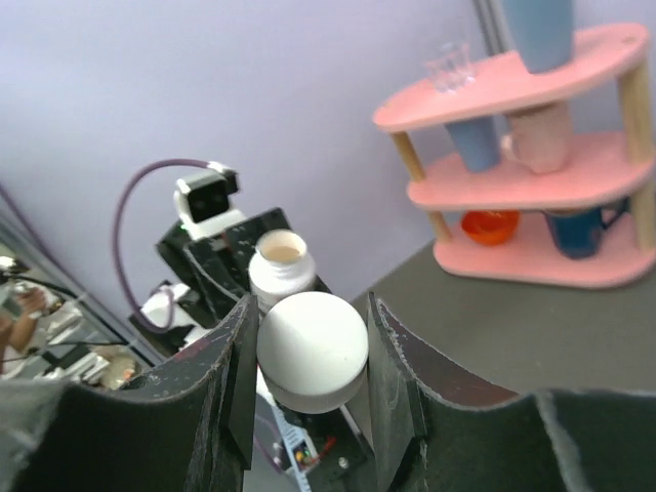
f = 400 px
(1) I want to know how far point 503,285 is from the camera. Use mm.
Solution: 761 mm or so.
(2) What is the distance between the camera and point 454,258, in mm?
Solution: Estimated at 841 mm.
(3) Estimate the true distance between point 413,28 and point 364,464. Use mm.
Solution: Roughly 818 mm.
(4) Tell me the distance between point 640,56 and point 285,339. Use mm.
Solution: ~557 mm
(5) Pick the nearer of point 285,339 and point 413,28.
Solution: Closer: point 285,339
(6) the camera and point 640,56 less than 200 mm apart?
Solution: no
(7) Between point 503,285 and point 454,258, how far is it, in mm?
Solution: Approximately 117 mm.
